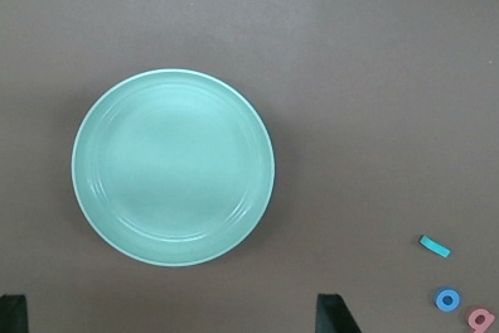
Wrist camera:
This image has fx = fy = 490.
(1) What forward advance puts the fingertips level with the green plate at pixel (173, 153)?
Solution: about 33.4 centimeters
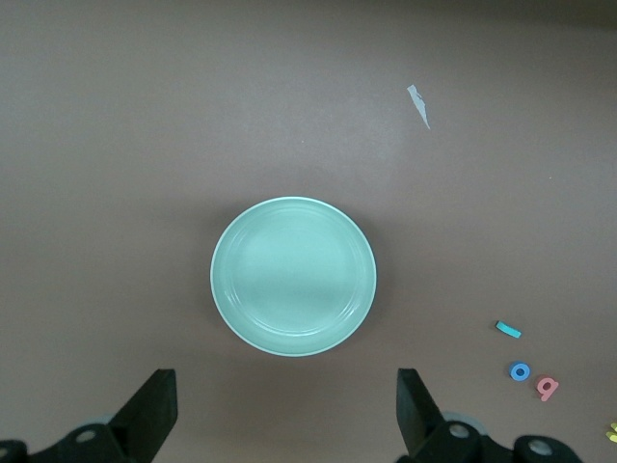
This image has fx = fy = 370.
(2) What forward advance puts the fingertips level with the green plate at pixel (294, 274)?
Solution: about 30.4 centimeters
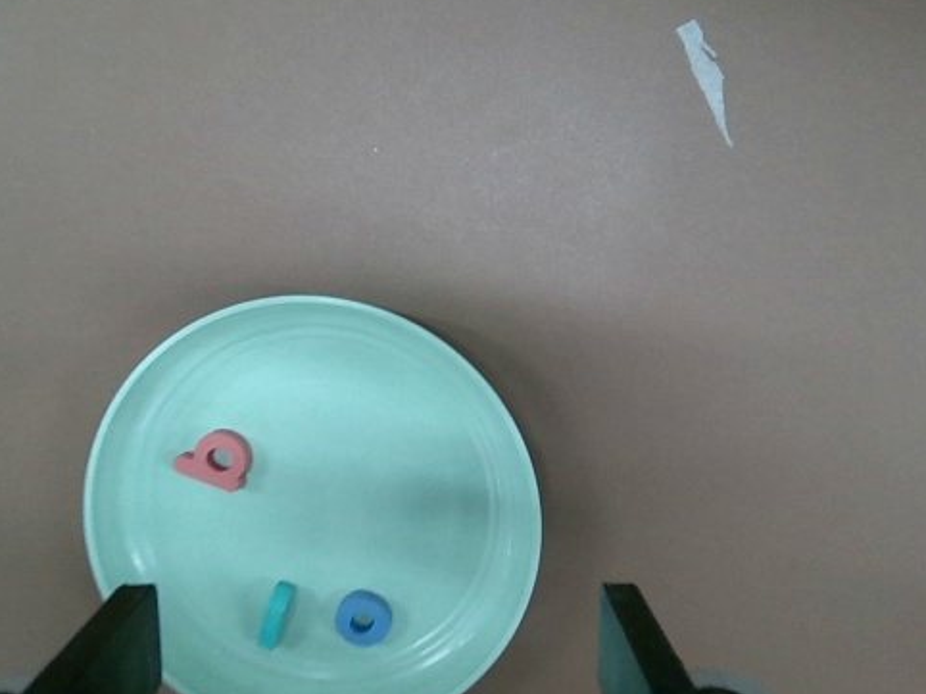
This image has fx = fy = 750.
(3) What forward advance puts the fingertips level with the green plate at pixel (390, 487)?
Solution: about 17.0 centimeters
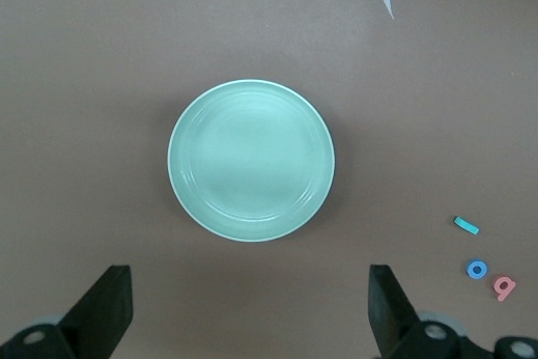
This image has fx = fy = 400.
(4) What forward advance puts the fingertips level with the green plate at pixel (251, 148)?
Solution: about 33.4 centimeters
